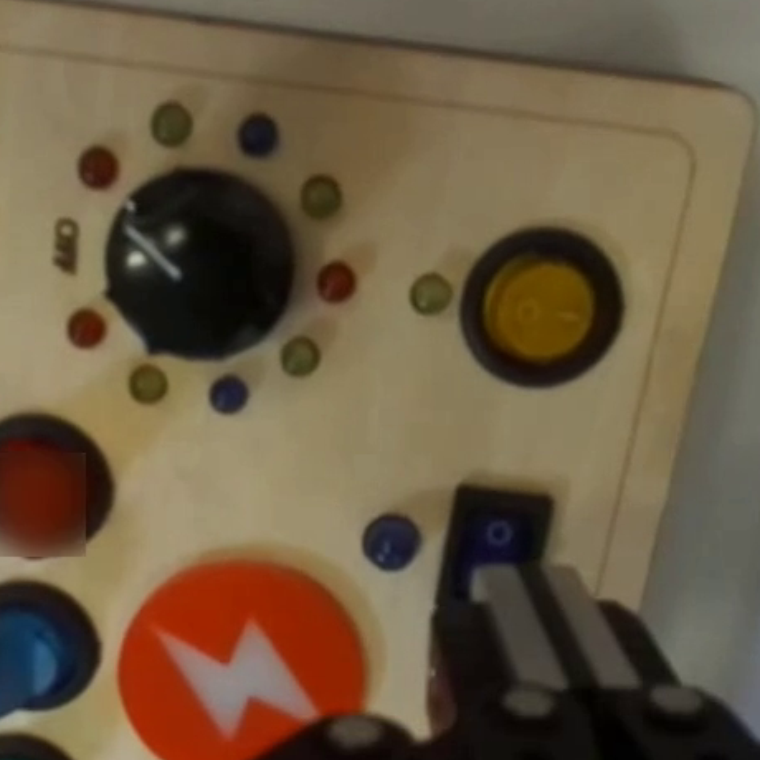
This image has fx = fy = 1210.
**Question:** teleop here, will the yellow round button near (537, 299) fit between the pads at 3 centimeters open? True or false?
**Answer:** true

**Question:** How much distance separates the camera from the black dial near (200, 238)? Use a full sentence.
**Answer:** The estimated depth of the black dial near (200, 238) from the camera is 16.0 centimeters.

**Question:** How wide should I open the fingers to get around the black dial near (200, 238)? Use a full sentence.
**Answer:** The black dial near (200, 238) measures 2.6 centimeters across.

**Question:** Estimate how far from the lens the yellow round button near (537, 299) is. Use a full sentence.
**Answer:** Looking through the camera, the yellow round button near (537, 299) is about 17.2 centimeters away.

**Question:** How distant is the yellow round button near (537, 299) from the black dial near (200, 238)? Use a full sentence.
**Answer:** The distance from the black dial near (200, 238) to the yellow round button near (537, 299) is 4.9 centimeters.

